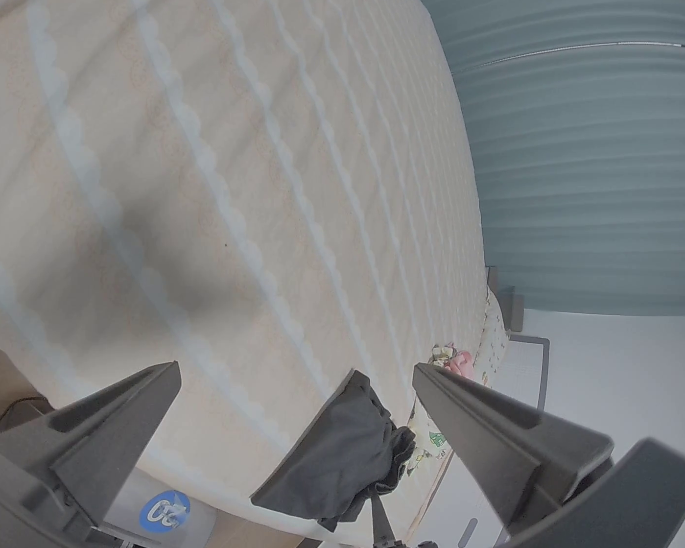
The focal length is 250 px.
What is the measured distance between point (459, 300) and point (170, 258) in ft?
2.816

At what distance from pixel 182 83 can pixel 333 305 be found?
0.248m

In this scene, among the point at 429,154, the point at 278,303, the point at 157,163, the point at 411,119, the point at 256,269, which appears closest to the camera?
the point at 157,163

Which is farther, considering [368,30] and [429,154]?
[429,154]

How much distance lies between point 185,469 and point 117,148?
24.1cm

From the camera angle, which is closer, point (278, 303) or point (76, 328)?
point (76, 328)

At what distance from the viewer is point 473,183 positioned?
3.662 ft

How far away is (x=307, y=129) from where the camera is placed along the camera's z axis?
0.227 meters

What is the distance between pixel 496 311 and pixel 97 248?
1737mm

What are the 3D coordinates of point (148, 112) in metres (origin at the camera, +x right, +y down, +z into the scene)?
(-0.119, -0.101, 0.110)

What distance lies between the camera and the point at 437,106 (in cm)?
63.7

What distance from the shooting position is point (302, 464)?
0.242 metres

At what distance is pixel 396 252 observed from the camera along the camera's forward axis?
0.403 m

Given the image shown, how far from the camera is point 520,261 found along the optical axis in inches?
65.08

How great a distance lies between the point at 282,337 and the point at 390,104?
400 millimetres

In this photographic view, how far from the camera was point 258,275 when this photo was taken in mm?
197

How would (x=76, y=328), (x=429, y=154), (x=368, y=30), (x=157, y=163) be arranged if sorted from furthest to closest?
(x=429, y=154), (x=368, y=30), (x=157, y=163), (x=76, y=328)

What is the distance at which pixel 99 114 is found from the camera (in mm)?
86

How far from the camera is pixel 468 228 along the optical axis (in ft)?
3.131

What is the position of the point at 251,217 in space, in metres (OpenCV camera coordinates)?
(-0.070, -0.044, 0.187)

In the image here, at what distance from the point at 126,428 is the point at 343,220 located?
0.265 meters

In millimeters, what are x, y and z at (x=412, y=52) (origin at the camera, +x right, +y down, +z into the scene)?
(203, -545, 501)
